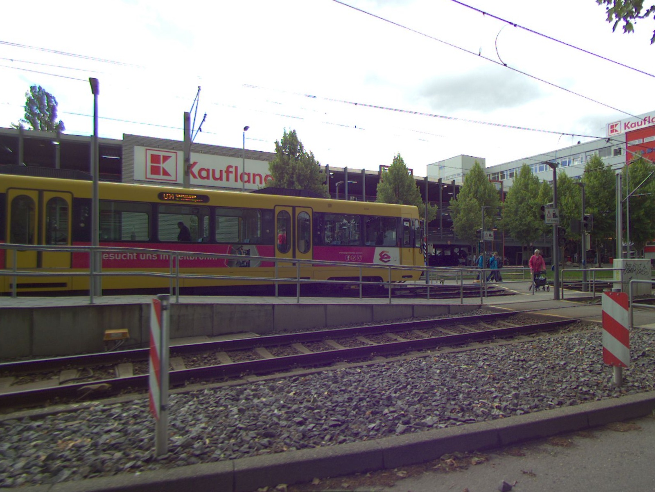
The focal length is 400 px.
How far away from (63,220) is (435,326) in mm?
10233

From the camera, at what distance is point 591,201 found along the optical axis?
44.9 m

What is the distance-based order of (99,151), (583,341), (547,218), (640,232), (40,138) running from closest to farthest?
1. (583,341)
2. (547,218)
3. (40,138)
4. (99,151)
5. (640,232)

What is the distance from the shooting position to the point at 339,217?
1775 centimetres

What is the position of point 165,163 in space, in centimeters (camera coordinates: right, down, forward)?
(-1454, -711, 3702)

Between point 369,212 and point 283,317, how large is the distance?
8217mm

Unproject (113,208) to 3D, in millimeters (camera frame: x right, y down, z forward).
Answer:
(-7324, -1233, 14169)

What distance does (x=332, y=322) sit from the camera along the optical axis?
28.8ft

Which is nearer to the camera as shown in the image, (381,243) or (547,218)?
(547,218)

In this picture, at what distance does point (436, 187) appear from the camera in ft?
189

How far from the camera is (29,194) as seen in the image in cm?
1111

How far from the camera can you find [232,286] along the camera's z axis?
13.6 metres

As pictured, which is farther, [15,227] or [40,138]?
[40,138]

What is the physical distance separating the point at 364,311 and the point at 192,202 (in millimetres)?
6834

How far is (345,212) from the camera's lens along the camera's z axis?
15195 mm

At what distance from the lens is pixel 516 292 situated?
14.7 m

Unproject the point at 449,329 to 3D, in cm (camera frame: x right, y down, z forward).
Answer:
(257, 167, 834)

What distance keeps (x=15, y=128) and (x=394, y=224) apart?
107 ft

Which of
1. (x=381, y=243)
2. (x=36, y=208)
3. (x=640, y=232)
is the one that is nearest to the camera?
(x=36, y=208)

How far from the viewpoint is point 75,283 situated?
37.7 ft

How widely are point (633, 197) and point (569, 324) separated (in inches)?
1848

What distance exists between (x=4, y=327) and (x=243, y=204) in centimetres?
800

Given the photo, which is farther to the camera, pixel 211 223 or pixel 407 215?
pixel 407 215
